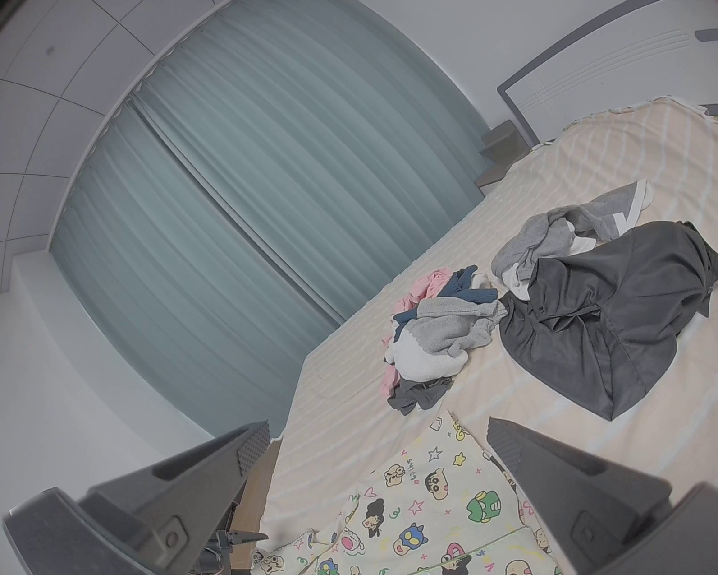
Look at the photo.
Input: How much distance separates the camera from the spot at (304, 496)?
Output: Approximately 0.439 m.
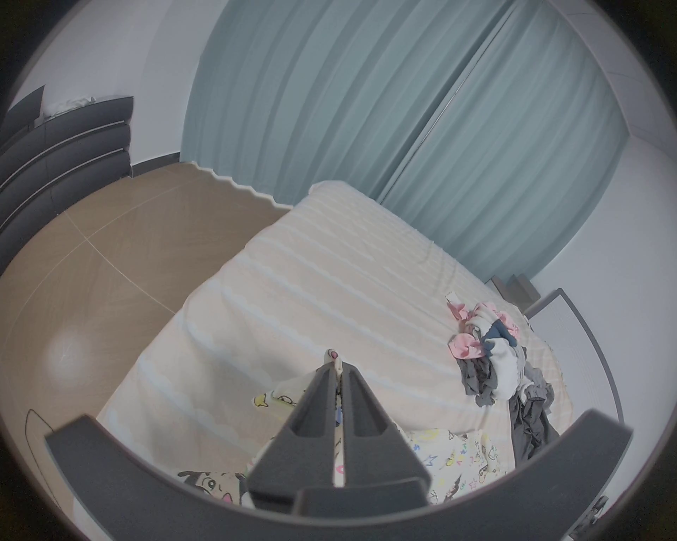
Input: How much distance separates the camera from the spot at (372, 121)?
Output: Approximately 0.880 m.
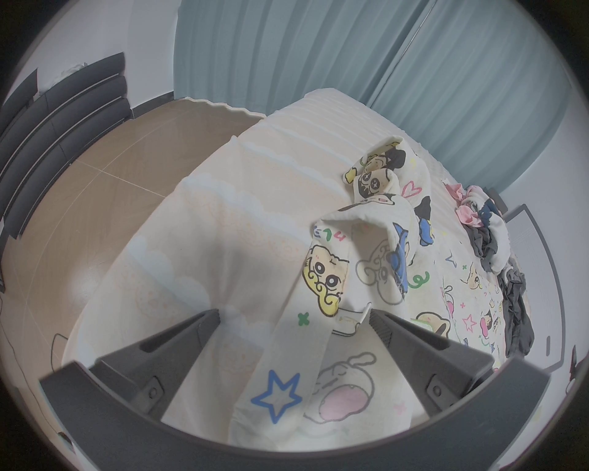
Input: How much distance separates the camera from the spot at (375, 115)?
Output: Approximately 0.623 m.
